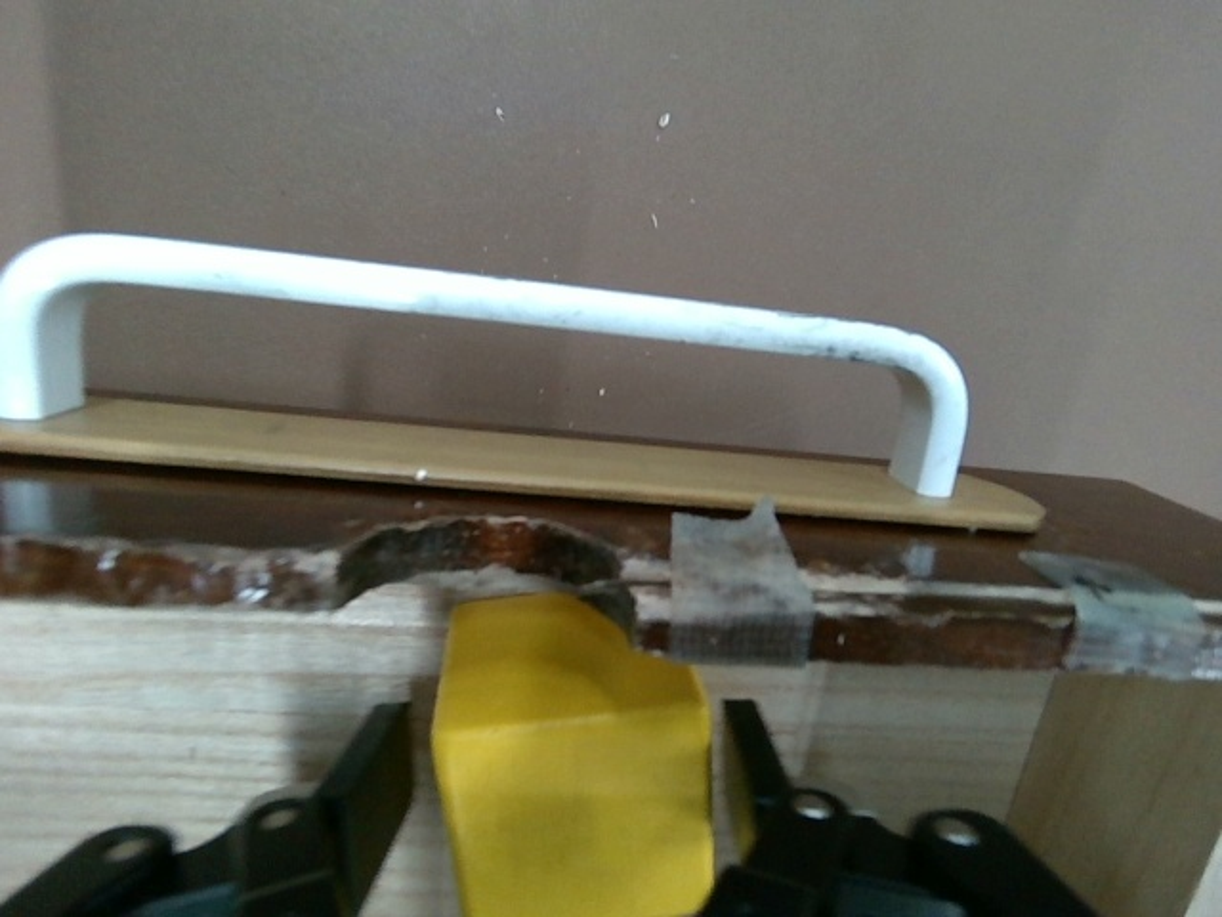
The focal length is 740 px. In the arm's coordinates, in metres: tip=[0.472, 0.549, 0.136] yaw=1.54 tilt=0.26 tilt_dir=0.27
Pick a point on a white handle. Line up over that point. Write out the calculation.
White handle: pixel (476, 306)
Where the gripper would land: (567, 730)
Offset right in the image ~ -0.012 m
Offset up in the image ~ 0.095 m
Image right, in the arm's axes = (cos(yaw), sin(yaw)) = (cos(1.54), sin(1.54)) = (0.031, 1.000)
Image up, in the arm's axes = (-sin(yaw), cos(yaw)) = (-1.000, 0.031)
Move = offset right * image right + offset up * image up = -0.012 * (0.031, 1.000) + 0.095 * (-1.000, 0.031) = (-0.095, -0.009) m
Goal = tip + move = (0.472, 0.549) + (-0.095, -0.009) = (0.377, 0.540) m
Length of the move = sqrt((-0.095)**2 + (-0.009)**2) = 0.095 m
Lined up before moving (within 0.02 m)? 0.095 >= 0.02, so no
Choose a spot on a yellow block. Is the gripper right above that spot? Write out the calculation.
Yellow block: pixel (569, 765)
Where the gripper would land: (567, 730)
Offset right in the image ~ 0.001 m
Offset up in the image ~ 0.015 m (measured in the arm's xy plane; from this camera angle, the point appears below the landing spot)
Image right, in the arm's axes = (cos(yaw), sin(yaw)) = (cos(1.54), sin(1.54)) = (0.031, 1.000)
Image up, in the arm's axes = (-sin(yaw), cos(yaw)) = (-1.000, 0.031)
Move = offset right * image right + offset up * image up = 0.001 * (0.031, 1.000) + 0.015 * (-1.000, 0.031) = (-0.015, 0.001) m
Goal = tip + move = (0.472, 0.549) + (-0.015, 0.001) = (0.457, 0.550) m
Length of the move = sqrt((-0.015)**2 + 0.001**2) = 0.015 m
Lined up (within 0.02 m)? 0.015 < 0.02, so yes
